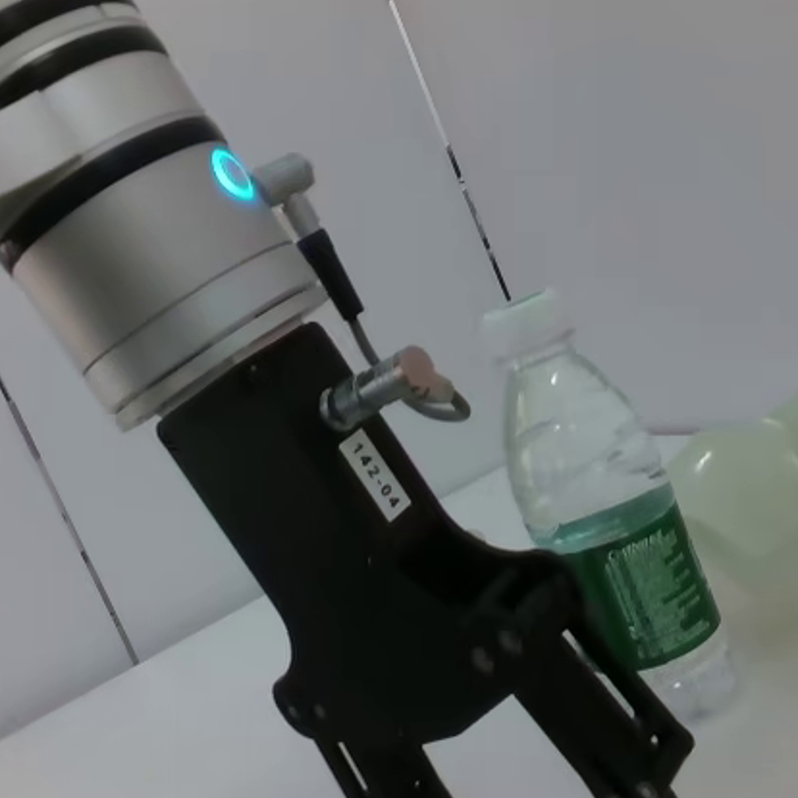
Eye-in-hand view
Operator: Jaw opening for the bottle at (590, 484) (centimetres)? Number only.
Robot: 5.7
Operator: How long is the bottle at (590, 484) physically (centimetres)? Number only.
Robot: 17.4
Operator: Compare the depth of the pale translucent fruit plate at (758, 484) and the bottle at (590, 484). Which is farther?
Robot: pale translucent fruit plate
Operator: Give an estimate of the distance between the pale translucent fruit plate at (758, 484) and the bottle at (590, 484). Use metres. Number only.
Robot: 0.200
